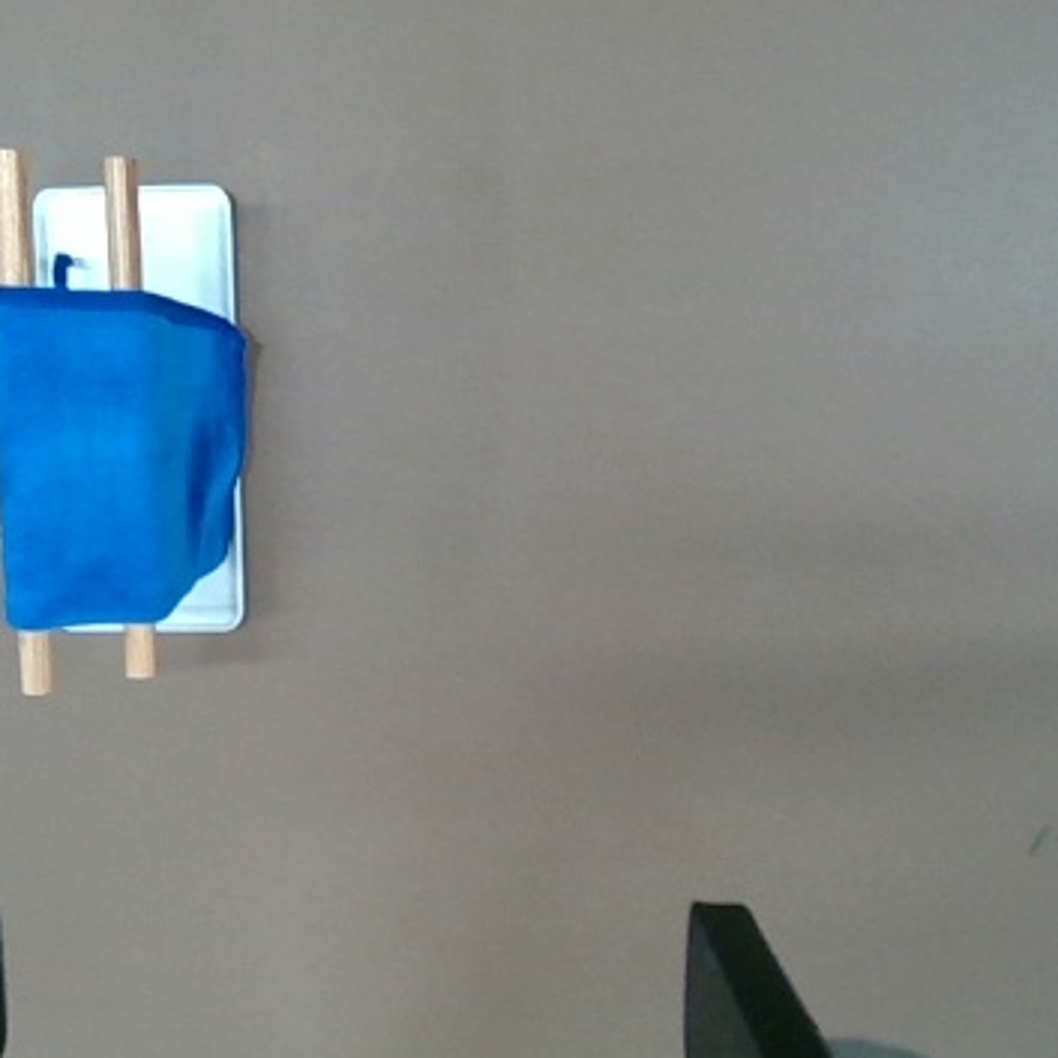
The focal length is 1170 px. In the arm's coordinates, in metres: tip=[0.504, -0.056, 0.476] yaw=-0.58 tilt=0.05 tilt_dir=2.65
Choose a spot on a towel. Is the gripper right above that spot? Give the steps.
Towel: pixel (112, 460)
Where the gripper would land: (441, 566)
Error right in the picture ≈ -0.145 m
Error up in the picture ≈ 0.065 m
Picture right, in the arm's axes = (cos(yaw), sin(yaw)) = (cos(-0.58), sin(-0.58)) = (0.836, -0.548)
Picture up, in the arm's axes = (-sin(yaw), cos(yaw)) = (0.548, 0.836)
Move = error right · picture right + error up · picture up = -0.145 · (0.836, -0.548) + 0.065 · (0.548, 0.836) = (-0.086, 0.134) m
Goal = tip + move = (0.504, -0.056) + (-0.086, 0.134) = (0.418, 0.078) m
Distance to move = √((-0.086)² + 0.134²) = 0.159 m
Lined up (within 0.02 m)? 0.159 ≥ 0.02, so no
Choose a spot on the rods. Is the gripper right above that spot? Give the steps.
Rods: pixel (10, 208)
Where the gripper would land: (441, 566)
Error right in the picture ≈ -0.181 m
Error up in the picture ≈ 0.176 m
Picture right, in the arm's axes = (cos(yaw), sin(yaw)) = (cos(-0.58), sin(-0.58)) = (0.836, -0.548)
Picture up, in the arm's axes = (-sin(yaw), cos(yaw)) = (0.548, 0.836)
Move = error right · picture right + error up · picture up = -0.181 · (0.836, -0.548) + 0.176 · (0.548, 0.836) = (-0.055, 0.246) m
Goal = tip + move = (0.504, -0.056) + (-0.055, 0.246) = (0.449, 0.190) m
Distance to move = √((-0.055)² + 0.246²) = 0.252 m
Lined up (within 0.02 m)? 0.252 ≥ 0.02, so no
